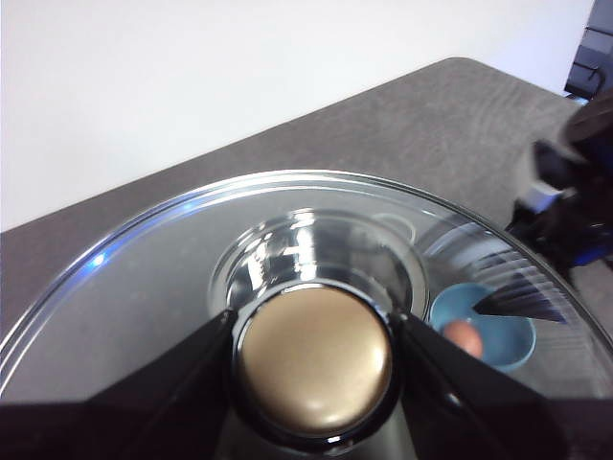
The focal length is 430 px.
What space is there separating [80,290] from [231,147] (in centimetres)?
76.9

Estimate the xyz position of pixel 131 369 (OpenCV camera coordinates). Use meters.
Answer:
(-0.069, 0.053, 0.165)

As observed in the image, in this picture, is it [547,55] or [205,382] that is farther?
[547,55]

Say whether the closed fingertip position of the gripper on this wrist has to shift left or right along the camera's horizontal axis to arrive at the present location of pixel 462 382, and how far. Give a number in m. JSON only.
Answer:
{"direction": "right", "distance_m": 0.029}

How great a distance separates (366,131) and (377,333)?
0.847 meters

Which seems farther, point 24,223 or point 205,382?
point 24,223

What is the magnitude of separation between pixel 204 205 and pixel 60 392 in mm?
89

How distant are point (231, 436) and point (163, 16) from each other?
0.752 meters

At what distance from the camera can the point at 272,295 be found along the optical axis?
0.113 meters

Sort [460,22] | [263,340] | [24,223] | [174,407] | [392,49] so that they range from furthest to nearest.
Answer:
[460,22], [392,49], [24,223], [263,340], [174,407]

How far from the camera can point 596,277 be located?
622 millimetres

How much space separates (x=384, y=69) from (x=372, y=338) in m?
1.035

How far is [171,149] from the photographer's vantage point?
33.69 inches

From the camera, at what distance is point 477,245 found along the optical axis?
19.4 cm

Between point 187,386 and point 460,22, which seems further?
point 460,22

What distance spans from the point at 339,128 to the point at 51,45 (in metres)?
0.531

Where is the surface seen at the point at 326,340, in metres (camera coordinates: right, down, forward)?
(0.003, 0.026, 0.104)

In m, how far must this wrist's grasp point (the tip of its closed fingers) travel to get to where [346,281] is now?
0.062

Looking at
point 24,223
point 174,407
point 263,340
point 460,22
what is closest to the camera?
point 174,407

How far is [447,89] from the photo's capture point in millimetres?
1020

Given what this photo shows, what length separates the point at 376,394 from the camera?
9.9cm

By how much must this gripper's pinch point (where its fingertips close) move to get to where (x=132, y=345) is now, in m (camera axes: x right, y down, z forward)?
(-0.070, 0.018, 0.037)

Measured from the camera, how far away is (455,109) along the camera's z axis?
3.137 ft

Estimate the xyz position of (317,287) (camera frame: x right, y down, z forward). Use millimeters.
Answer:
(1, 15, 114)

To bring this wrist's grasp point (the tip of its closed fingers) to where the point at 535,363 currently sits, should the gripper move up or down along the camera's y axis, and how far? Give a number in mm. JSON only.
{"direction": "down", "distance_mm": 126}

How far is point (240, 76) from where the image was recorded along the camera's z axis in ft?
2.777

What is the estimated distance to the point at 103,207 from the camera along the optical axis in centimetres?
79.6
